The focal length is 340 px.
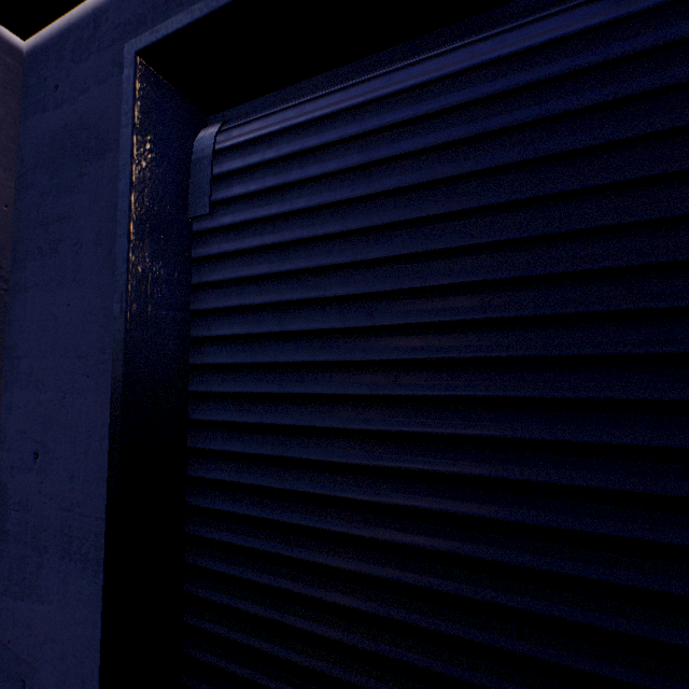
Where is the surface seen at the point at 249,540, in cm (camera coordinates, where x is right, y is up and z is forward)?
(-42, -87, 153)

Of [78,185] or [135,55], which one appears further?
[78,185]

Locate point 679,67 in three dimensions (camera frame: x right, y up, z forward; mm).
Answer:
(1018, 842, 1046)

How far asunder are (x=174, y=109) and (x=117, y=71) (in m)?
0.28

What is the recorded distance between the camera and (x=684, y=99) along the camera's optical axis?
3.40 feet

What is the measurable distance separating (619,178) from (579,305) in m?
0.41

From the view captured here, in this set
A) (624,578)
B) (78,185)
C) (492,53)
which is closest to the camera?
(624,578)

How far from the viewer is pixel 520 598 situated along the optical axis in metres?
1.12

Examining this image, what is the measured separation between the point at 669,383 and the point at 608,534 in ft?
1.59

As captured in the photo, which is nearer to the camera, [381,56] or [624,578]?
[624,578]

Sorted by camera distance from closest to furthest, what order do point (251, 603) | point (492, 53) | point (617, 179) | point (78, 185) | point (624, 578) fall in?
point (624, 578)
point (617, 179)
point (492, 53)
point (251, 603)
point (78, 185)

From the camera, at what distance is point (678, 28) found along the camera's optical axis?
3.46 feet

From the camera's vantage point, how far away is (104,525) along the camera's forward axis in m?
1.47

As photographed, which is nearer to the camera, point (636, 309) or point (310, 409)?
point (636, 309)

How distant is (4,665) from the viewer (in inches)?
66.3

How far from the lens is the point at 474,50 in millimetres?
1304

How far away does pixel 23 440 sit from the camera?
175 cm

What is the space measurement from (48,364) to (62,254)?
55 centimetres

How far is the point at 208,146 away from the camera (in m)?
1.77

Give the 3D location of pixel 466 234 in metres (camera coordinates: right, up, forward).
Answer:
(0.45, 0.40, 1.26)

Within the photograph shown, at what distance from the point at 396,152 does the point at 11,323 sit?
7.13ft

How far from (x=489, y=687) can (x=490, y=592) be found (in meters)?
0.30

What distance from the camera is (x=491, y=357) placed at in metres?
1.20
